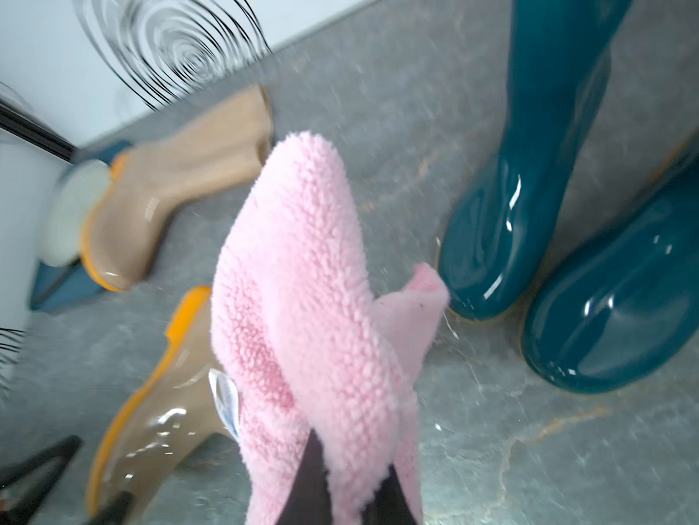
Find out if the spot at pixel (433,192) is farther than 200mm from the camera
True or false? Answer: True
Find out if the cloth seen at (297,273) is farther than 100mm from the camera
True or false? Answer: False
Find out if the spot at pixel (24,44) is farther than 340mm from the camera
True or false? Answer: True
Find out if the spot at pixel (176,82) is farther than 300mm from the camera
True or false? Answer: True
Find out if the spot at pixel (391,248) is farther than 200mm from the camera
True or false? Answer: True
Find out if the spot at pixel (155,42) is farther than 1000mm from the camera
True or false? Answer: False
